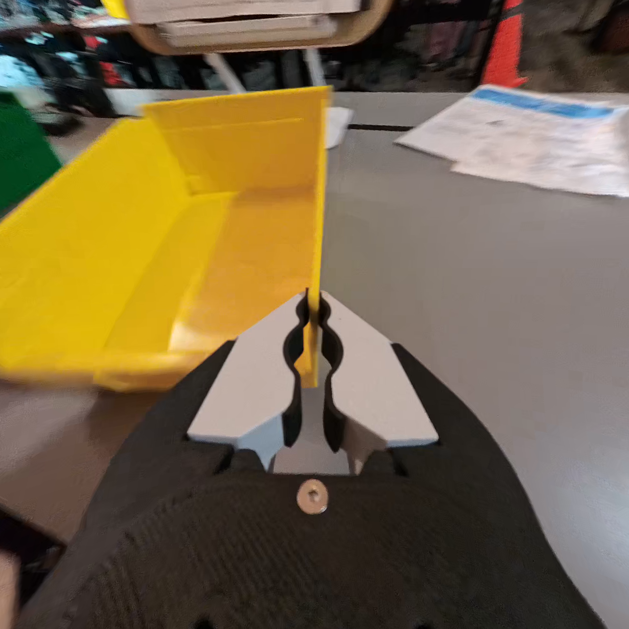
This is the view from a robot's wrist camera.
Kindly provide the distance between the surface at (20, 168) and the green bin @ (20, 153). Answer: 2.1 cm
depth from camera for the green bin @ (20, 153) Answer: 38.8 cm
Work out how far the surface at (59, 103) is from the surface at (611, 627). Answer: 105.5 cm
Range to the surface at (77, 120)? Answer: 55.5 cm
Tell me the distance from the viewpoint to the surface at (611, 627). Answer: 12.3 cm
The surface at (298, 470) is how far from the camera? Answer: 17.0 cm
Is the camera closer to the surface at (116, 26) than to the surface at (59, 103)? Reply YES or NO. Answer: NO
